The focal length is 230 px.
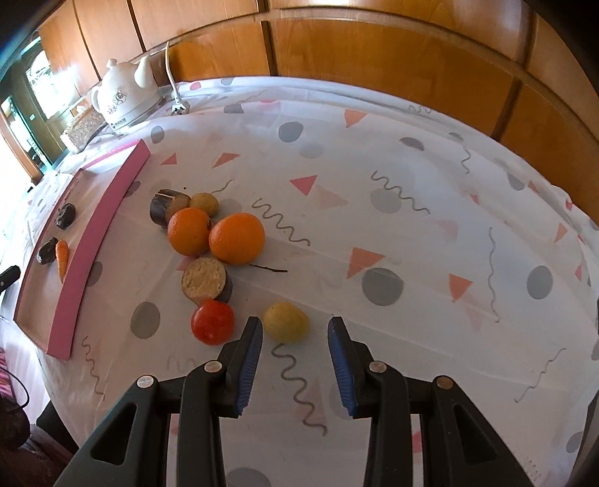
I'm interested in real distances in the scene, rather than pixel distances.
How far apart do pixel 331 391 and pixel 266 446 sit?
5.7 cm

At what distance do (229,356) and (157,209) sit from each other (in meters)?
0.153

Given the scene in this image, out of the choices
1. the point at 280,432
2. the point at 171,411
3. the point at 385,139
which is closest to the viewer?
the point at 171,411

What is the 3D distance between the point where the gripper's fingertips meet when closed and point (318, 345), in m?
0.028

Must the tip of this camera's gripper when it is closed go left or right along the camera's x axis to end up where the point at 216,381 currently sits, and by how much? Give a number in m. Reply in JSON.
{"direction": "left", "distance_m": 0.028}

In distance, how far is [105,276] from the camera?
177 millimetres

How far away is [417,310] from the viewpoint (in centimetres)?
14.7

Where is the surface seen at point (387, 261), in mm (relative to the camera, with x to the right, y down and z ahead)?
(72, 0, 168)

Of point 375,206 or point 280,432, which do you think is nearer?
point 280,432

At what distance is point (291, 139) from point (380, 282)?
0.617 feet

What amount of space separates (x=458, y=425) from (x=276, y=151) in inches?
10.70

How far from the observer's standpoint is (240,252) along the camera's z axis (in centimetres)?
15.5

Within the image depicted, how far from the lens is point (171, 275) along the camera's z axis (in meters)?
0.175

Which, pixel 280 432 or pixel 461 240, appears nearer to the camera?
pixel 280 432

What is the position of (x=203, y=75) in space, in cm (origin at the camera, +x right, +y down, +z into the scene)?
(-19.7, -40.3, 35.1)

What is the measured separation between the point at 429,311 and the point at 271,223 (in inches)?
5.75

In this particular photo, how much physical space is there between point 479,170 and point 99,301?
41.9 centimetres

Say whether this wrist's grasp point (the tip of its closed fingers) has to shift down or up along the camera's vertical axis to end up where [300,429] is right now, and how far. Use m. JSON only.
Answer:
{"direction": "down", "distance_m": 0.070}

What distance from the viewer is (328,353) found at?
0.140m

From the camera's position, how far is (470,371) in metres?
0.119

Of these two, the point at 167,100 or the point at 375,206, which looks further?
the point at 167,100

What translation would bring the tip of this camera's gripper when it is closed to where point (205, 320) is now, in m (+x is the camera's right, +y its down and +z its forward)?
(-0.057, 0.001, 0.004)

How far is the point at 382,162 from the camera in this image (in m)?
0.214

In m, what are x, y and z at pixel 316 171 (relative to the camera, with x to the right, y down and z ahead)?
(0.023, -0.090, 0.220)

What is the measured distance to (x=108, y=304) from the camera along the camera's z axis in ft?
0.534

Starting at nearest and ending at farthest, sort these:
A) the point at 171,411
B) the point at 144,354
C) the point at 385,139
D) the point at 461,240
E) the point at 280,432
the point at 171,411, the point at 280,432, the point at 144,354, the point at 461,240, the point at 385,139

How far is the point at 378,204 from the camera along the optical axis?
0.638 ft
